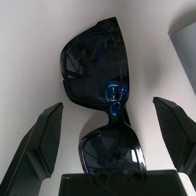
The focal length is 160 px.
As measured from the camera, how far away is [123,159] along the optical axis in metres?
0.127

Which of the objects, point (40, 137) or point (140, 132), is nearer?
point (40, 137)

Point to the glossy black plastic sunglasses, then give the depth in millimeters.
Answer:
[96,69], 125 millimeters

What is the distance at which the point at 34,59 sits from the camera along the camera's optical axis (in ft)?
0.430

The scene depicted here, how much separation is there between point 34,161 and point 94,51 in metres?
0.086

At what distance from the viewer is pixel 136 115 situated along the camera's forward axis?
0.144m

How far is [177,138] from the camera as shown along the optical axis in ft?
0.296

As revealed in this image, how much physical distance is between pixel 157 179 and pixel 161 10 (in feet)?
0.447

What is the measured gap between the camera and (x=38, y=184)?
0.083m

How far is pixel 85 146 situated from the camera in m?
0.132

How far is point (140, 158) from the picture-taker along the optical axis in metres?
0.126

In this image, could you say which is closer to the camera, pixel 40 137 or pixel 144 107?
pixel 40 137

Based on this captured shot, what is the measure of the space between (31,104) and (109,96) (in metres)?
0.066

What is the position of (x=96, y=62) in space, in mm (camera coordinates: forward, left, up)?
(125, 1, 27)

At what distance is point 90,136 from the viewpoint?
0.131 metres

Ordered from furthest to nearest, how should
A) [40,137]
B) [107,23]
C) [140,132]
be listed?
1. [140,132]
2. [107,23]
3. [40,137]

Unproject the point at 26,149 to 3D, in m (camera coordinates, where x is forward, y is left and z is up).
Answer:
(0.076, 0.034, -0.025)
